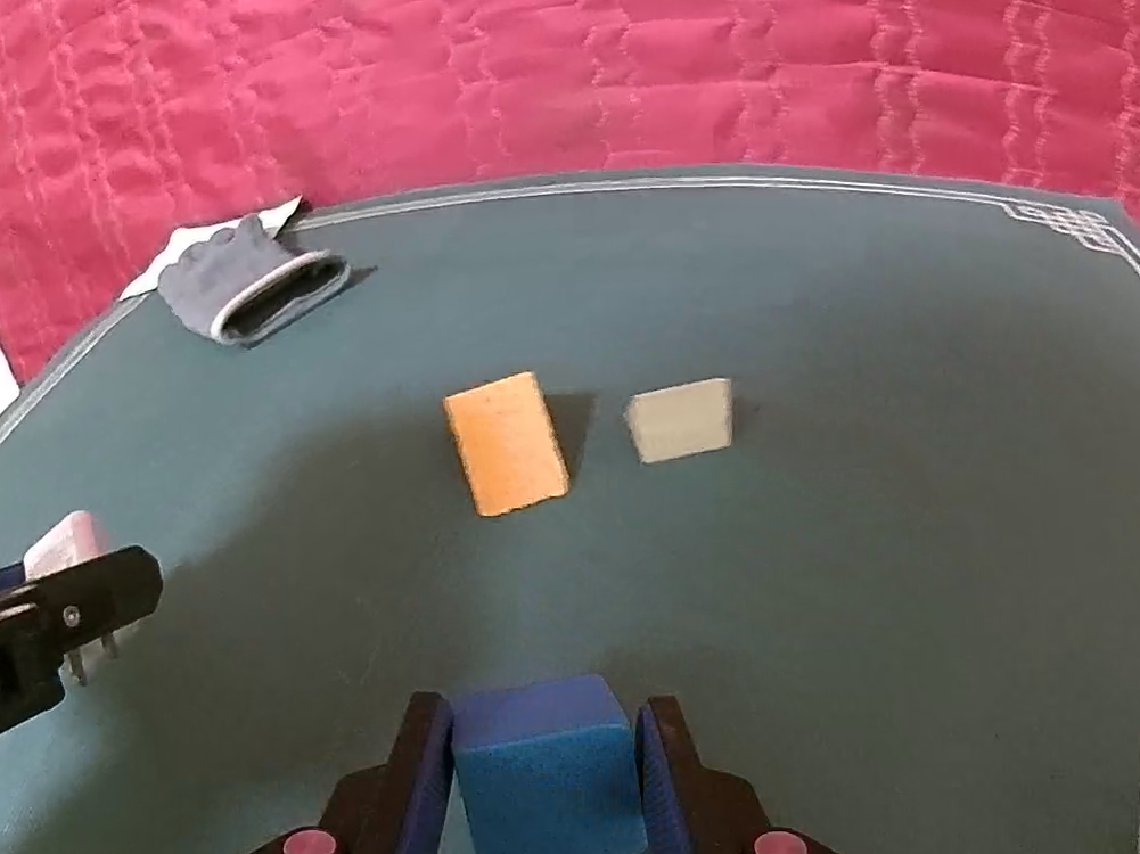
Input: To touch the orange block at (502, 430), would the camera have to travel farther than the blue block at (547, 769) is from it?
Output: Yes
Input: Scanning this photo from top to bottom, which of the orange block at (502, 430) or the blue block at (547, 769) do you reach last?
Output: The blue block
